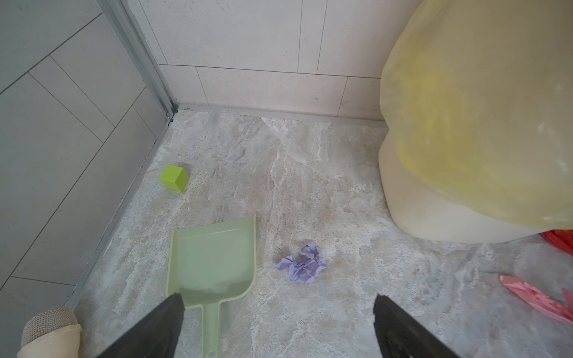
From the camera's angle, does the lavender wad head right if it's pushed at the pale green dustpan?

No.

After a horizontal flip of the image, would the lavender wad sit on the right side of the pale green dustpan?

No.

